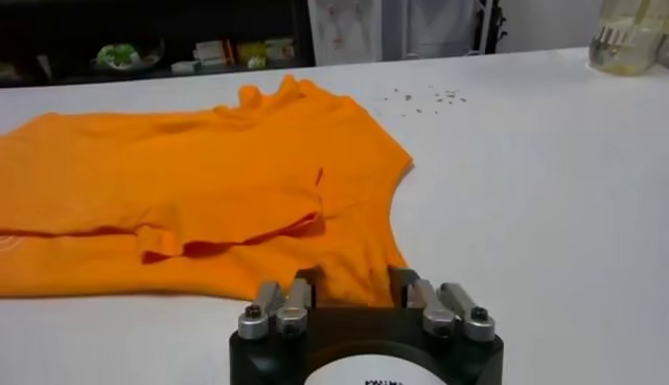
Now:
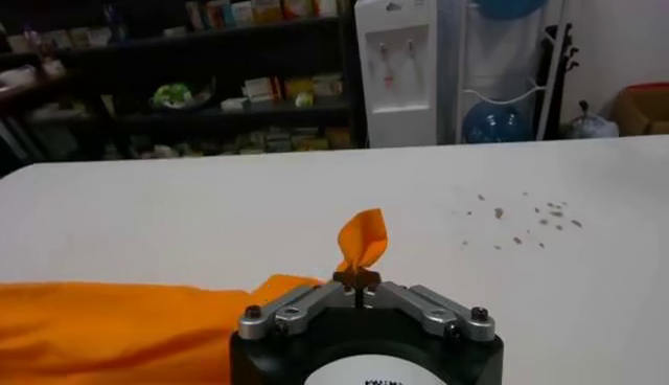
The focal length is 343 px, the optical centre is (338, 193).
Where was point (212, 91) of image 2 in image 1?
[161, 54]
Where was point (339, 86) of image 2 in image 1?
[291, 50]
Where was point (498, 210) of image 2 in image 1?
[407, 96]
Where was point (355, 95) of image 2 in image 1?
[307, 59]
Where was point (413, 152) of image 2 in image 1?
[347, 67]
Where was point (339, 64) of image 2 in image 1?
[290, 28]
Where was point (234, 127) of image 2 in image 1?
hidden
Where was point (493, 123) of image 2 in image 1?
hidden
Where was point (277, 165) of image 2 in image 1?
[228, 81]
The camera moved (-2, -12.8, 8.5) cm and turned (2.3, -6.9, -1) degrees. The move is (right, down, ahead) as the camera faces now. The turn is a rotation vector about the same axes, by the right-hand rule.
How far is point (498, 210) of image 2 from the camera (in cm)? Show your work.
In image 1: (407, 96)
Lens distortion: small
With the camera's turn undone = (407, 96) rotated by (-2.3, 6.9, 1) degrees = (452, 109)
Disparity in y = 109 − 210 = -101 px
Pixels from centre = 109 − 193 = -84 px
Depth = (focal length × move down − pixels from centre × move ahead) ÷ disparity = (343 × (-12.8) − (-84) × 8.5) ÷ (-101) = (-4390.4 − (-714)) ÷ (-101) = -3676.4 ÷ (-101) = 36.4 cm
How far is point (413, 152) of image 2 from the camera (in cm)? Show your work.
In image 1: (347, 67)
Lens distortion: small
With the camera's turn undone = (347, 67) rotated by (-2.3, 6.9, 1) degrees = (390, 82)
Disparity in y = 82 − 152 = -70 px
Pixels from centre = 82 − 193 = -111 px
Depth = (focal length × move down − pixels from centre × move ahead) ÷ disparity = (343 × (-12.8) − (-111) × 8.5) ÷ (-70) = (-4390.4 − (-943.5)) ÷ (-70) = -3446.9 ÷ (-70) = 49.2 cm
